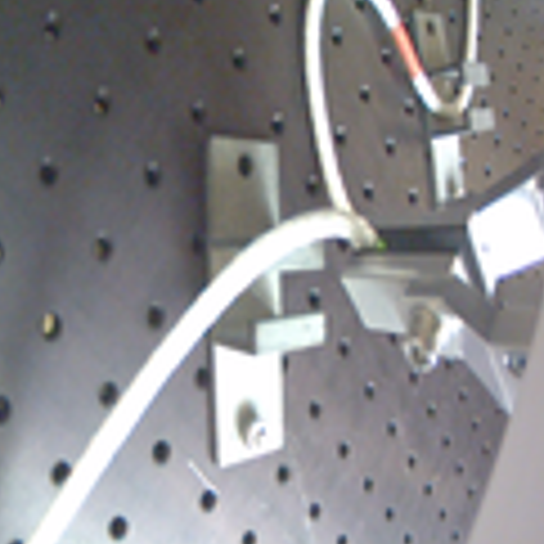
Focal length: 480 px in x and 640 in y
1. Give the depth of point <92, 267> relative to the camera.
Approximately 14 centimeters.
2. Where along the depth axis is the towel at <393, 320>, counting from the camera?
Can't see any towel.
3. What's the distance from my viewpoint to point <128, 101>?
Approximately 14 centimeters.
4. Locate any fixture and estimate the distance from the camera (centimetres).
<245, 195>, 16 centimeters
